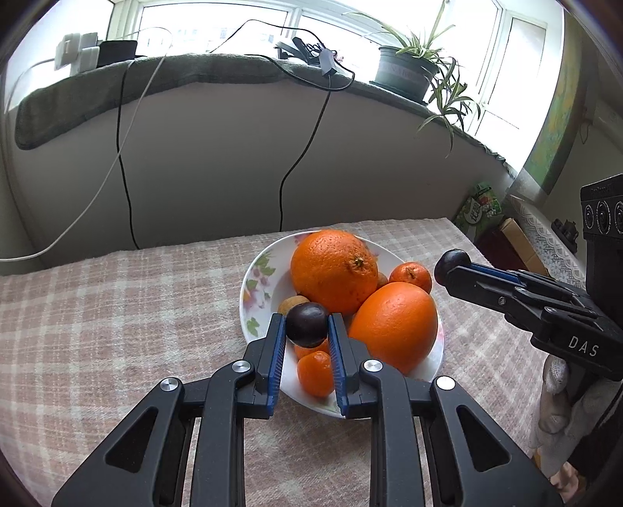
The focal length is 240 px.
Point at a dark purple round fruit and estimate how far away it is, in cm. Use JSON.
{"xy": [307, 324], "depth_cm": 11.3}
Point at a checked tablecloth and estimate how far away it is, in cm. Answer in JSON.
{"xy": [117, 312], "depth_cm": 15.6}
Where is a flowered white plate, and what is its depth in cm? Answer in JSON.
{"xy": [253, 281], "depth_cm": 18.3}
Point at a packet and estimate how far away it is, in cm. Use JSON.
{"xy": [481, 207], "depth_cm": 65.4}
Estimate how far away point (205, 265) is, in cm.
22.2
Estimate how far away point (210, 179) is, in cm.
31.9
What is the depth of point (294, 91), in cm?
28.0
